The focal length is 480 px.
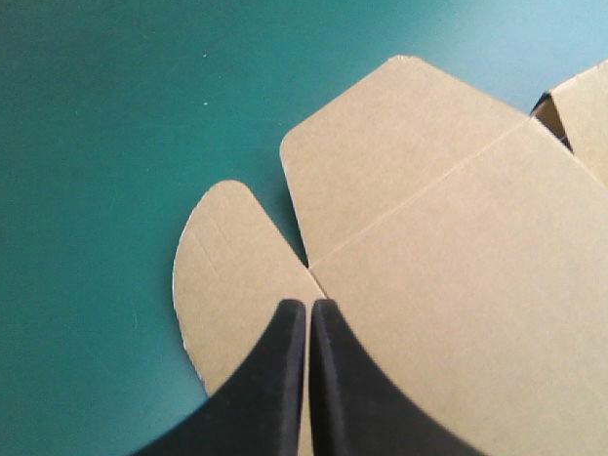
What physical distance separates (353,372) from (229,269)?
0.906 ft

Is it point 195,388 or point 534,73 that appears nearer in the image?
point 195,388

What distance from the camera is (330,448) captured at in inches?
2.65

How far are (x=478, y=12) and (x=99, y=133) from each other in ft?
1.28

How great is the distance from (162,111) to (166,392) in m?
0.24

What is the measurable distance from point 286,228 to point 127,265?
0.12m

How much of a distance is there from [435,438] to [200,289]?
0.30m

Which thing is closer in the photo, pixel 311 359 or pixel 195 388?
pixel 311 359

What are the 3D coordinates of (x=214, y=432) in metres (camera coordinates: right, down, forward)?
(-0.012, 0.028, 0.067)

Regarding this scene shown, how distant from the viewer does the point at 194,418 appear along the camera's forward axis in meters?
0.07

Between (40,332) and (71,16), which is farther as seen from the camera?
(71,16)

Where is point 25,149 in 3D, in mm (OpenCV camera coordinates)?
(-233, -66, 405)

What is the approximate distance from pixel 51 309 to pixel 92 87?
203mm

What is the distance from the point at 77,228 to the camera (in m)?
0.38

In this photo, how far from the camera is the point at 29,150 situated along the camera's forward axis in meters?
0.41

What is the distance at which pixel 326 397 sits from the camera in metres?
0.08

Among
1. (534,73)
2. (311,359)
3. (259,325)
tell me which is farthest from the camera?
(534,73)

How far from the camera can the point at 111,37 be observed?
1.508 feet

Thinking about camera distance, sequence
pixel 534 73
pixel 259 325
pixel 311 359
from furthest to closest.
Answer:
pixel 534 73 > pixel 259 325 > pixel 311 359

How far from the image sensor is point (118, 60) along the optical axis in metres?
0.45

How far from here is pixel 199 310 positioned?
350 millimetres

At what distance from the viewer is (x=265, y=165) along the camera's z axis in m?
0.41

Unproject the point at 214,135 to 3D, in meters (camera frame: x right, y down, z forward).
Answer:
(-0.078, -0.081, 0.418)
